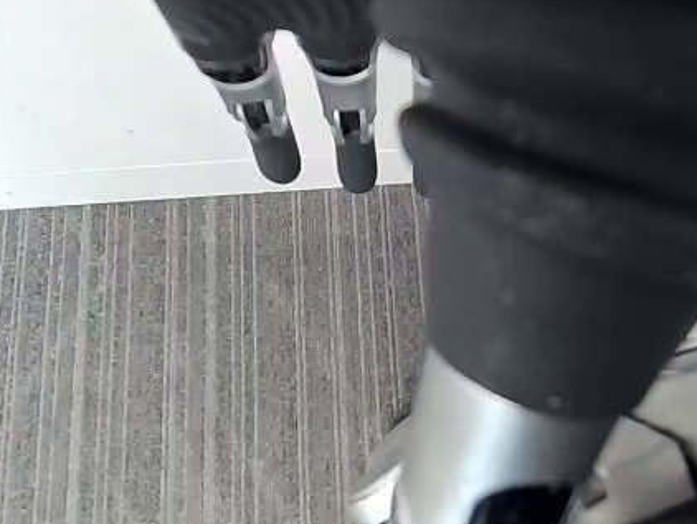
Between point (266, 384) and point (55, 70), the greater distance from the camera belongs to point (266, 384).
Between point (519, 432) and point (40, 428), the greater distance from the camera belongs to point (40, 428).
The distance between the lens and point (200, 342) is 62.1 cm.
The depth of point (56, 242) is 65.9 cm.
From the lens, point (162, 214) is about 65.4 cm away.
The distance separating point (162, 214) and point (40, 428) is roughly 27.1 cm.
